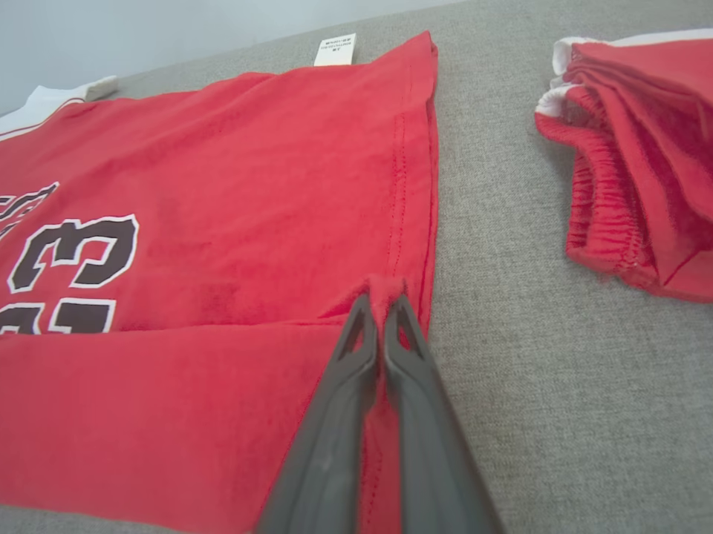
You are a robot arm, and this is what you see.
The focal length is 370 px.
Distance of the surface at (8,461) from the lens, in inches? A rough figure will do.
5 in.

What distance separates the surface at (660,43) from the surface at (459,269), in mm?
142 mm.

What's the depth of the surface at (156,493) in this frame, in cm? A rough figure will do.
12 cm.

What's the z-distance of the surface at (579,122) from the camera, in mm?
153 mm.

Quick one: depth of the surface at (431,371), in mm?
75 mm.

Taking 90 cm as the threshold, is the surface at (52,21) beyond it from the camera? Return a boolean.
False

